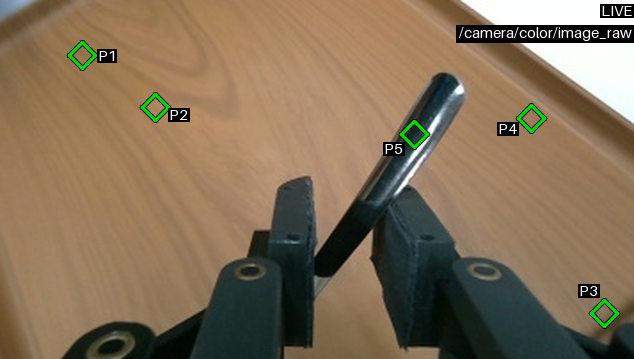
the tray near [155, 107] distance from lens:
21 centimeters
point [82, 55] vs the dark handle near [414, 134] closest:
the dark handle near [414, 134]
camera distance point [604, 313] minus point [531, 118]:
-4 centimeters
